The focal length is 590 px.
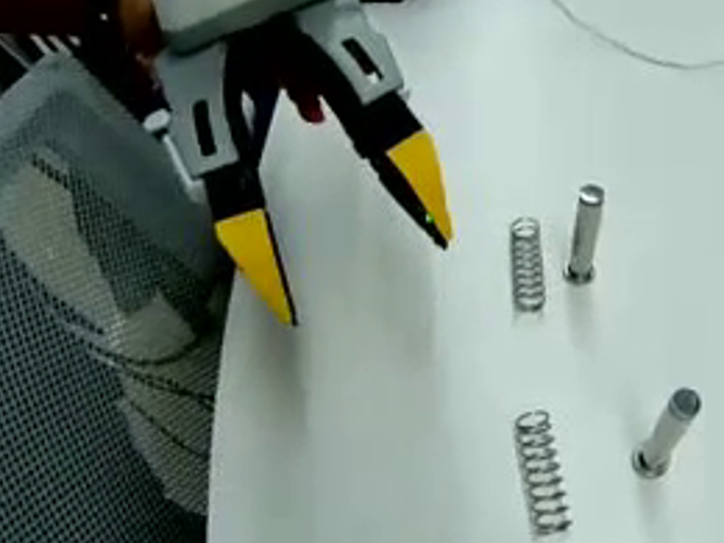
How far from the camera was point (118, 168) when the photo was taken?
1.000ft

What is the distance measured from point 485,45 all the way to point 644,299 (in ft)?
0.893

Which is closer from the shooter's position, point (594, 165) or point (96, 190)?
point (96, 190)

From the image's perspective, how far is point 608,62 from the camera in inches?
16.19

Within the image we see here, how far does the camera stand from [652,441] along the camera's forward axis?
19.7 cm

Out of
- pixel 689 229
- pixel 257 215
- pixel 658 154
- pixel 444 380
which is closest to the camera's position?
pixel 257 215

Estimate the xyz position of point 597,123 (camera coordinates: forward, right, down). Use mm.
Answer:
(363, 151, -103)

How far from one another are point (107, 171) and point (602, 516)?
0.983ft

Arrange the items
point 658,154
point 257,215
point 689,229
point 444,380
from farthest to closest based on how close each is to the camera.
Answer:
point 658,154 → point 689,229 → point 444,380 → point 257,215

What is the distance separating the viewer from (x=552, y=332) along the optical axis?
26.9cm

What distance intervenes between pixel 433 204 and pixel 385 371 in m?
0.086

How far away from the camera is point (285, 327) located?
0.305 metres

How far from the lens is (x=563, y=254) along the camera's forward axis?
29.7cm

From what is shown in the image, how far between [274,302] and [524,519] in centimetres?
13.3

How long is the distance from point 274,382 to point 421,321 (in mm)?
79

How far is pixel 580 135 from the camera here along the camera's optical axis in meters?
0.357

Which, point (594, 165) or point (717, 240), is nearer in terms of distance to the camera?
point (717, 240)

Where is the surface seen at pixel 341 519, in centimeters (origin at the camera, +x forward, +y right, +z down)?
(23.5, -1.3, 10.3)

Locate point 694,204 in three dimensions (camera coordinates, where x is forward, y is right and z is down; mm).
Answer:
(303, 190, -45)

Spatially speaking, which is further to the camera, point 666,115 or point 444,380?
point 666,115

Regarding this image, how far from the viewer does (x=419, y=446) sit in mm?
247

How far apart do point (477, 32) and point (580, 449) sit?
1.211ft

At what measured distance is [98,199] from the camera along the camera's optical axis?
0.980 feet
